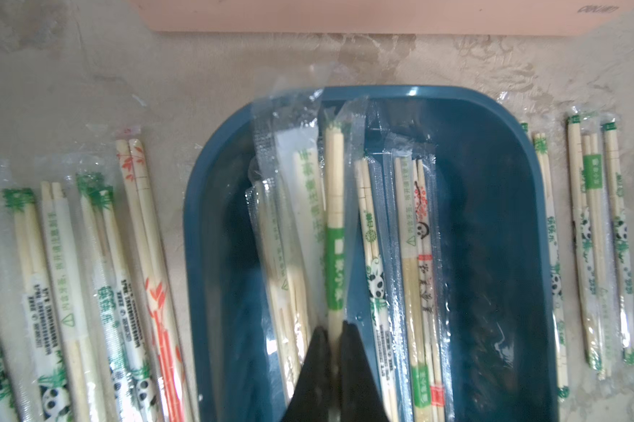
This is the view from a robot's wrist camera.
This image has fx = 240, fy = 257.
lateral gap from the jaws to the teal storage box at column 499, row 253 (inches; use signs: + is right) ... 3.7
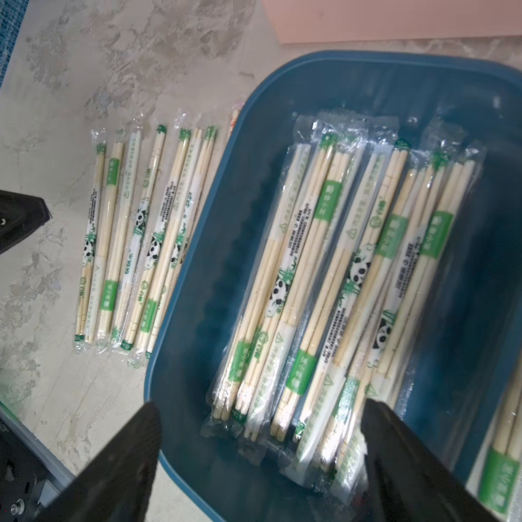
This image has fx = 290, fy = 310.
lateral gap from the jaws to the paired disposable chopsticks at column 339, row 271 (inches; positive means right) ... 2.0
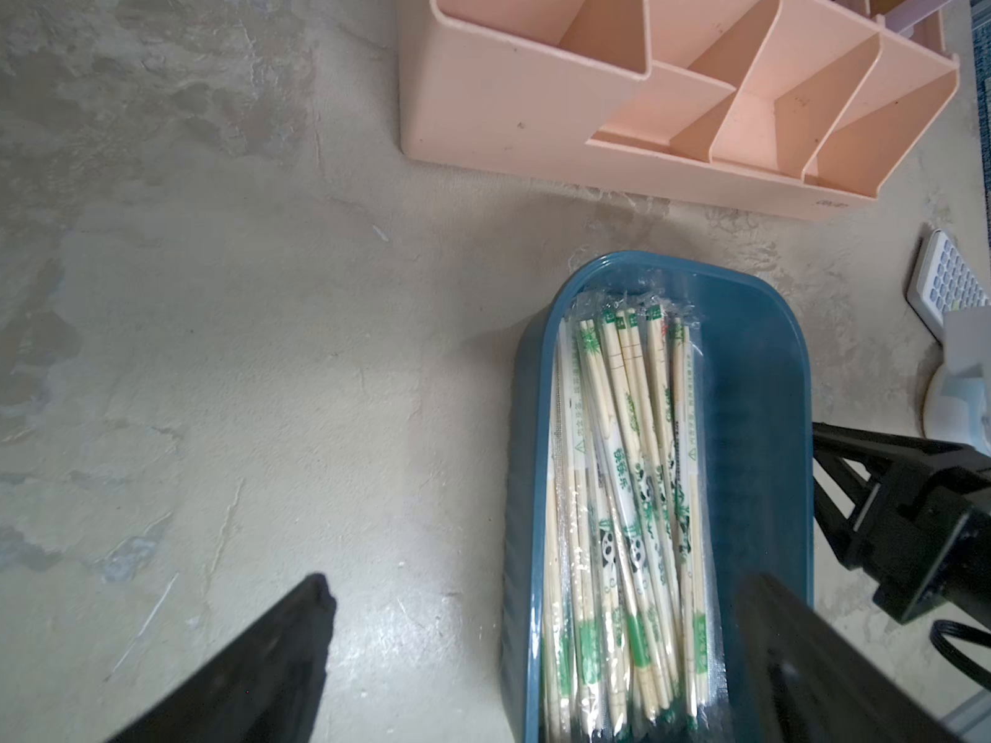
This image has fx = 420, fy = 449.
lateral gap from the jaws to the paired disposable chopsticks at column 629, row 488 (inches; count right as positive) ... 1.9
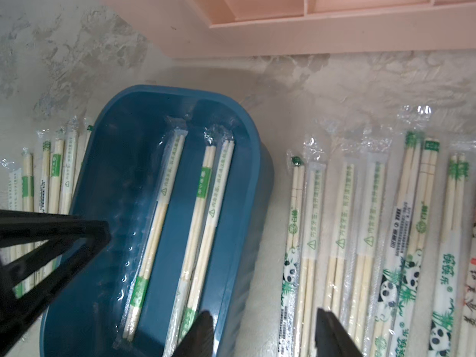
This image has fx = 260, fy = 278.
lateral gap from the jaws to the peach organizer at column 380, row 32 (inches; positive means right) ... 3.2
